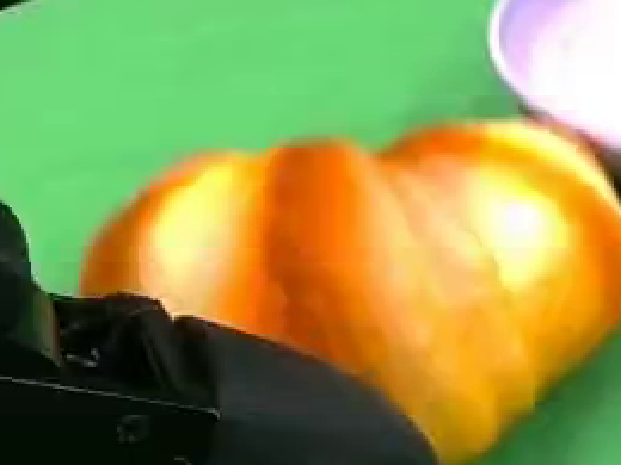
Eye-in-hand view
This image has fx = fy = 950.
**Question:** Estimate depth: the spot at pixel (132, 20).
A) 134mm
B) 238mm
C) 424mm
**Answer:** C) 424mm

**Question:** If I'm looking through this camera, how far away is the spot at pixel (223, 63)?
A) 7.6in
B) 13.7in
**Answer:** B) 13.7in

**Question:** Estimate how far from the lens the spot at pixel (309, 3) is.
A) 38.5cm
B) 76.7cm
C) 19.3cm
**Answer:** A) 38.5cm

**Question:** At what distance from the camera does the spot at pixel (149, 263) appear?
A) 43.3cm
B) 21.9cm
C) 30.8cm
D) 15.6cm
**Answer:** D) 15.6cm

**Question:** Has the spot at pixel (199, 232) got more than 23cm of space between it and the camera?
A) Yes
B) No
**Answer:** B) No

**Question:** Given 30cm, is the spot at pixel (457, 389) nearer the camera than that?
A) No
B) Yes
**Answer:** B) Yes

